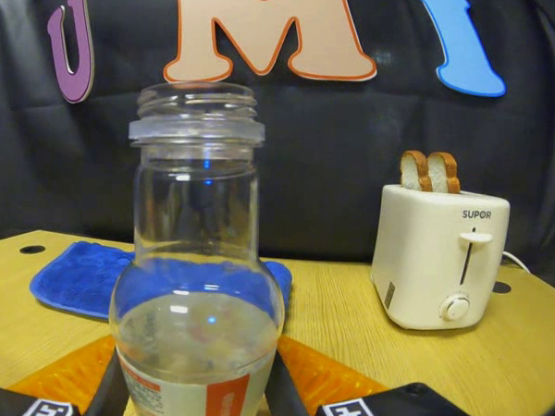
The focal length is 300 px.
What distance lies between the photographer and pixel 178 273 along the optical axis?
86mm

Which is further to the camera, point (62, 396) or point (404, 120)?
point (404, 120)

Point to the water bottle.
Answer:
[197, 274]

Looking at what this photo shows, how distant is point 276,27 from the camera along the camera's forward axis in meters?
0.425

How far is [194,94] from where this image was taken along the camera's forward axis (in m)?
0.079

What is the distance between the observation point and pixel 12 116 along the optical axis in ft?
1.586

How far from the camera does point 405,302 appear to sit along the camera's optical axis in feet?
0.944

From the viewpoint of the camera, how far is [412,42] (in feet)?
1.359

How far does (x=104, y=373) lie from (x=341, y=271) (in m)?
0.451

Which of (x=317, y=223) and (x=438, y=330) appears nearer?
(x=438, y=330)

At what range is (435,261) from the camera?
265mm

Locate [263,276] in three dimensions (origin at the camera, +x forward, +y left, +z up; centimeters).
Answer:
(10.1, 0.4, -2.7)

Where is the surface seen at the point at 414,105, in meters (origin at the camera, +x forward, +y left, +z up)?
(0.444, -0.247, 0.191)

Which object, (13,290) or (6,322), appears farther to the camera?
(13,290)

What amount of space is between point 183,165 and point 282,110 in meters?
0.421

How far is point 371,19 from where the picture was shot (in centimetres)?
41.1

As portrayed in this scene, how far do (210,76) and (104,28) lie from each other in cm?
29.5

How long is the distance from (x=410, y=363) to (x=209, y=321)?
0.249 metres
